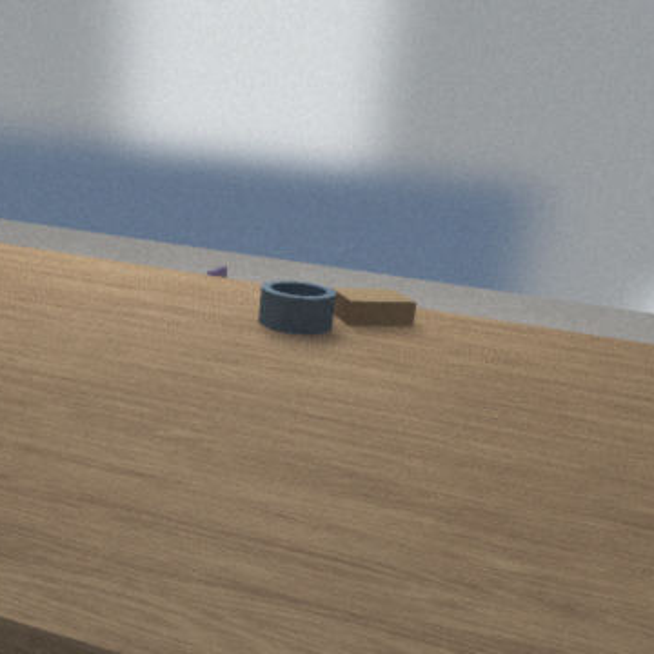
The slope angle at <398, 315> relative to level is 90°.
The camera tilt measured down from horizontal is 16°.
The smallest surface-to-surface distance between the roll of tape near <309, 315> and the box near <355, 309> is 2.2 centimetres.
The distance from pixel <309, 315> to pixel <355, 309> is 8.8 centimetres.
